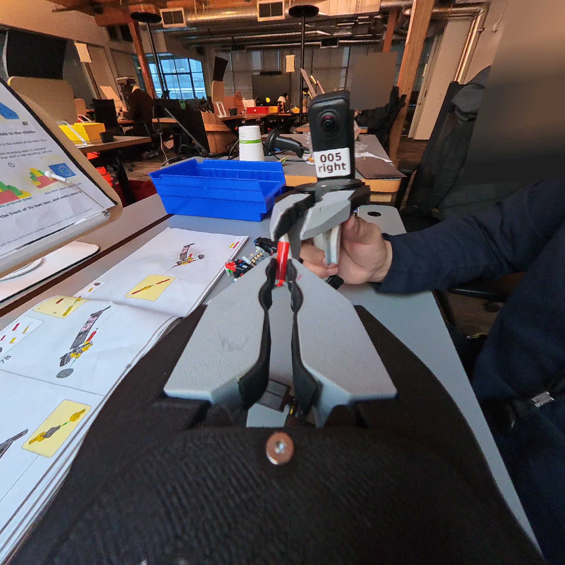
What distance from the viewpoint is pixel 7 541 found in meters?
0.148

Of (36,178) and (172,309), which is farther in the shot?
(36,178)

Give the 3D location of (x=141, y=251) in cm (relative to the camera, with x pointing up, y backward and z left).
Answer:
(6.1, -46.0, 27.4)

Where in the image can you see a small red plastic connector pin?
[281, 259]

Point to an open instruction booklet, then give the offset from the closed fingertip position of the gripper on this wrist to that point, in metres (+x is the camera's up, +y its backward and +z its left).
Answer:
[106,321], offset (-0.062, -0.137, 0.214)

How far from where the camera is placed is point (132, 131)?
425.0cm

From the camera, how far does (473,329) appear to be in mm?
1189

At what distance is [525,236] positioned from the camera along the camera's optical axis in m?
0.316

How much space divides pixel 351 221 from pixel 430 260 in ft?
0.566

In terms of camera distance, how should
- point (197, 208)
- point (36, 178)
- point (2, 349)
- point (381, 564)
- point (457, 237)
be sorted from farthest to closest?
point (197, 208), point (36, 178), point (457, 237), point (2, 349), point (381, 564)

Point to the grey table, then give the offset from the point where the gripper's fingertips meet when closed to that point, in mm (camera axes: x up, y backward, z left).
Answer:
(397, 321), offset (-66, -159, -151)

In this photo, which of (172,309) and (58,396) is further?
(172,309)

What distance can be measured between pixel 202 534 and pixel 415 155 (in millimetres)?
5673

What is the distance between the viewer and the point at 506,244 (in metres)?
0.336

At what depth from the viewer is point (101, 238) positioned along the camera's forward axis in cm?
51.6

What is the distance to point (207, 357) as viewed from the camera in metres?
0.074

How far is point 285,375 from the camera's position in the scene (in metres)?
0.248

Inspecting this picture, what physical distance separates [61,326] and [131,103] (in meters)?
5.071

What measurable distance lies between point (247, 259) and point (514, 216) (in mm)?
380

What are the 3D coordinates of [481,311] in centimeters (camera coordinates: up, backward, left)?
(-15.8, -130.1, -109.1)
